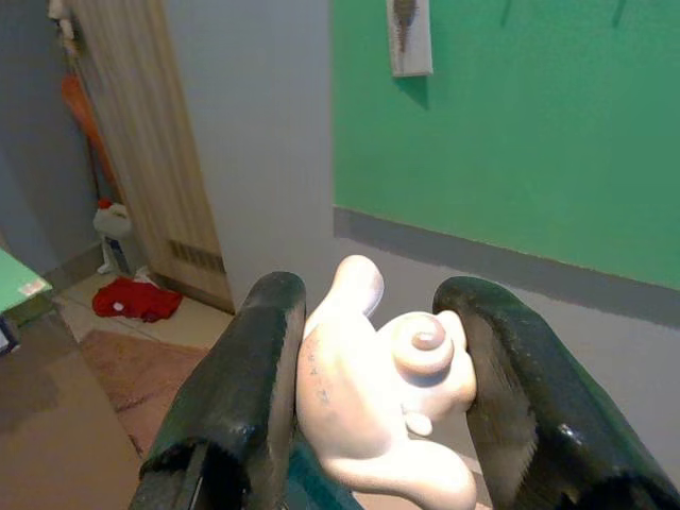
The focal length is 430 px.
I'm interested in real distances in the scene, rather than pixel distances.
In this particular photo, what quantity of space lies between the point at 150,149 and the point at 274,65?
1.818 feet

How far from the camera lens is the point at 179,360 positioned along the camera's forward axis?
1.060 m

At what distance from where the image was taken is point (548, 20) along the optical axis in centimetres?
39.0

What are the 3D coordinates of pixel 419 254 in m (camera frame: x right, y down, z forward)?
(0.104, 0.001, 0.592)

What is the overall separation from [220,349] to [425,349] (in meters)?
0.034

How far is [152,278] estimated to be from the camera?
1.264m

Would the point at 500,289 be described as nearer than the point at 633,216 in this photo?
Yes

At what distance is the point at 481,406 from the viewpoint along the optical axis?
0.257ft

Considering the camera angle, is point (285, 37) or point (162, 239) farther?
point (162, 239)

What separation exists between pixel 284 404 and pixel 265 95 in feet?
1.909

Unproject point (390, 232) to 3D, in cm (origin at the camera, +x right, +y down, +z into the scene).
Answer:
(6.5, -2.9, 59.7)

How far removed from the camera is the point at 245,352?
6.8 centimetres

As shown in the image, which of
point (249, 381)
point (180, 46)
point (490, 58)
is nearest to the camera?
point (249, 381)

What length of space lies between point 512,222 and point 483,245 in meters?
0.053

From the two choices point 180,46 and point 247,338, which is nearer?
point 247,338

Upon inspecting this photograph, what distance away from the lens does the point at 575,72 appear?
1.307 ft

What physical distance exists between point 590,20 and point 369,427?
440 mm

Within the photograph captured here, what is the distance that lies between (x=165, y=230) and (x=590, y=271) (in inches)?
38.01

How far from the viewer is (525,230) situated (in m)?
0.489

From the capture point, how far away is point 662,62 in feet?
1.206

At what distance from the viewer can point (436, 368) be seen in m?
0.074

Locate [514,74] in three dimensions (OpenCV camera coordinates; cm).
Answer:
(16.8, -17.4, 42.1)

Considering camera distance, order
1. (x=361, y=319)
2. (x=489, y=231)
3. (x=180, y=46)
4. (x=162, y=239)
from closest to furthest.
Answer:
1. (x=361, y=319)
2. (x=489, y=231)
3. (x=180, y=46)
4. (x=162, y=239)
